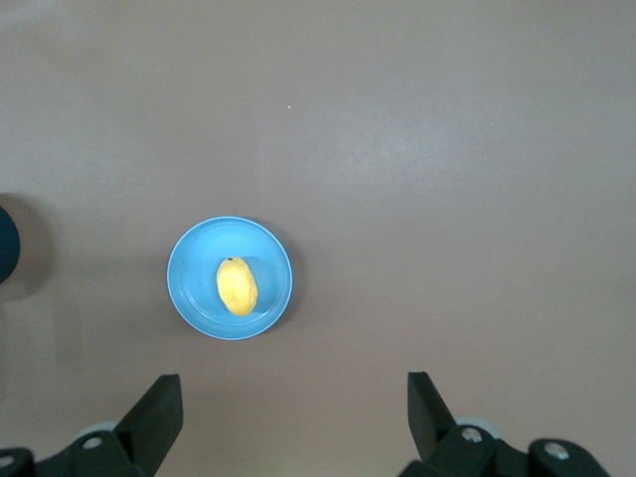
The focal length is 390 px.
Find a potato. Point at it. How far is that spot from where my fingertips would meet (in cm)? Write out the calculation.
Where the fingertips would meet: pixel (295, 380), depth ≈ 16.4 cm
Potato: pixel (238, 286), depth ≈ 55.7 cm
Ahead = object depth - fingertip depth = 55.7 - 16.4 = 39.3 cm
Right of the fingertips ≈ -10.8 cm
Down from the fingertips ≈ 0.8 cm
Straight-line distance = √(ahead² + right² + down²) = √(39.3² + (-10.8)² + 0.8²) = 40.8 cm
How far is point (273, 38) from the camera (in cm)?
57.7
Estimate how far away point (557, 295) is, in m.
0.615
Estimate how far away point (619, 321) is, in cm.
61.8
